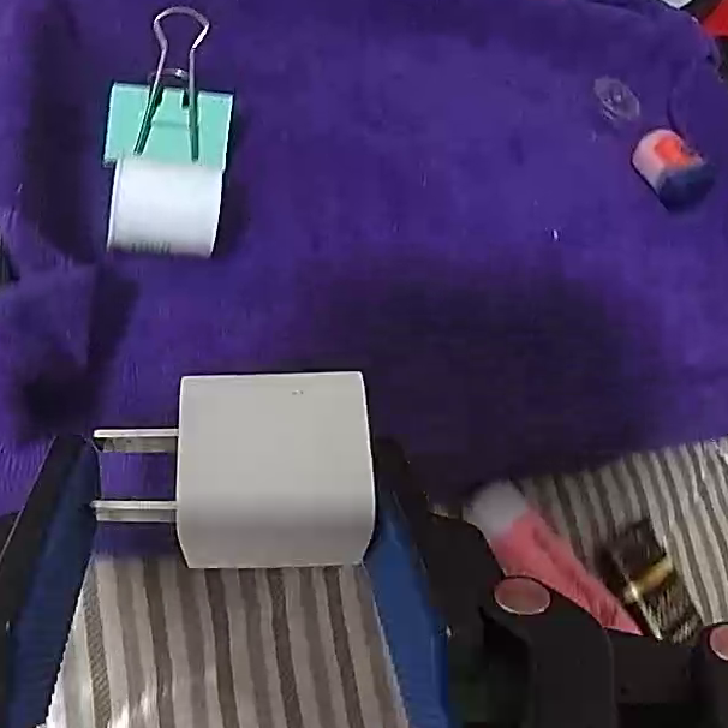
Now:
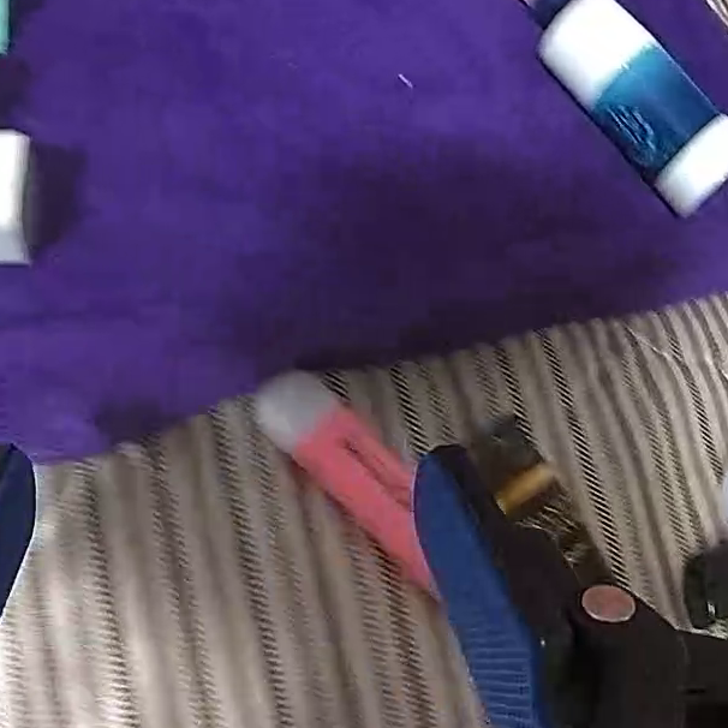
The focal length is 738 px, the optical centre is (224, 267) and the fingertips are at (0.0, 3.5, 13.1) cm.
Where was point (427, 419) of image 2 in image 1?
[581, 518]
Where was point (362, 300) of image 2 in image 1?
[518, 418]
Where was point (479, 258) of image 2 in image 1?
[602, 386]
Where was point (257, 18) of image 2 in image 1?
[427, 160]
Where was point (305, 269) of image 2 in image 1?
[472, 387]
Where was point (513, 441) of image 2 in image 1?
[644, 538]
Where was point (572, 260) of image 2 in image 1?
[675, 390]
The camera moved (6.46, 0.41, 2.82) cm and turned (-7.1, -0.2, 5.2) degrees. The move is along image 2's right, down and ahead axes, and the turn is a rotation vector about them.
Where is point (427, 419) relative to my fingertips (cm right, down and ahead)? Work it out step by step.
Same point in image 1: (581, 518)
Lens distortion: too large to triangulate
Depth ≈ 17.8 cm
Right of the camera ≈ 5.1 cm
Down from the camera ≈ 3.8 cm
Offset = (right, down, depth) − fingertips = (5.1, 3.8, 17.8) − (0.0, 3.5, 13.1) = (5.1, 0.3, 4.7) cm
Between the fingers? no
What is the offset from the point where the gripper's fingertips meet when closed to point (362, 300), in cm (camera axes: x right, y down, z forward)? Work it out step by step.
Same point in image 1: (518, 418)
Lens distortion: too large to triangulate
Depth ≈ 15.2 cm
Right of the camera = (x − centre x) × depth ÷ focal length = (362 − 224) × 15.2 ÷ 738 = 2.8 cm
Down from the camera = (y − centre y) × depth ÷ focal length = (300 − 267) × 15.2 ÷ 738 = 0.7 cm
Offset = (right, down, depth) − fingertips = (2.8, 0.7, 15.2) − (0.0, 3.5, 13.1) = (2.8, -2.8, 2.1) cm
Between the fingers? no
